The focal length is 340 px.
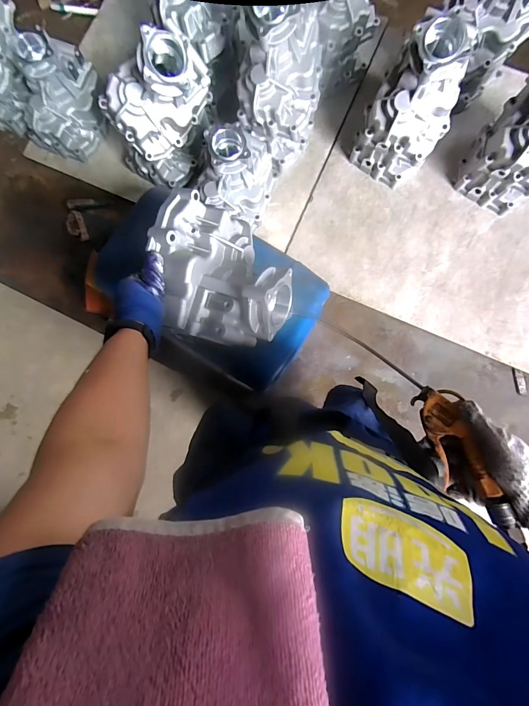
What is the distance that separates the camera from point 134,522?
0.150 metres

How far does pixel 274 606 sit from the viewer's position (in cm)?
11.8

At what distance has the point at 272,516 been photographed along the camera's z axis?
143 mm

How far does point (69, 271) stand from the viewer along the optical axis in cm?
92.6

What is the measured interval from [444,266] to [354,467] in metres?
0.857

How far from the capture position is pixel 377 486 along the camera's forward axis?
0.216m

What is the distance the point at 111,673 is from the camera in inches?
4.02

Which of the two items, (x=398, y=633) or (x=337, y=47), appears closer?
(x=398, y=633)

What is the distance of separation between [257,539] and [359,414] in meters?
0.284

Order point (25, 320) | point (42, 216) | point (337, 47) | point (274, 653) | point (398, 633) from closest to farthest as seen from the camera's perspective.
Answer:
point (274, 653), point (398, 633), point (337, 47), point (42, 216), point (25, 320)

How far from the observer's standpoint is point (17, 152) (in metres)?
0.992

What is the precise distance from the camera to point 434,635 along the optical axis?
14.7 centimetres

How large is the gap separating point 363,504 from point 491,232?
0.992 meters

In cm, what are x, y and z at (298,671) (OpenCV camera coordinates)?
(1.0, 9.7, 10.5)

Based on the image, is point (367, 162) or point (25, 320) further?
point (25, 320)

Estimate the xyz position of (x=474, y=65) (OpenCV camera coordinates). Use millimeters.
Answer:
(495, -678, 812)

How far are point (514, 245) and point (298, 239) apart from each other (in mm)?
569

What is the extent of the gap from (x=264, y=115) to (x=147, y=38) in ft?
0.882

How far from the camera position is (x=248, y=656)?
0.357 feet

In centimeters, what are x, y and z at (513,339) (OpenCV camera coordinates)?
(64.3, -3.6, 88.9)

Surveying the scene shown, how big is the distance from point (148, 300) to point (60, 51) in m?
0.795

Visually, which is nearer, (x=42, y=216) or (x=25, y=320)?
(x=42, y=216)

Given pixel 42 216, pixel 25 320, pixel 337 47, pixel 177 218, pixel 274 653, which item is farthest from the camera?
pixel 25 320
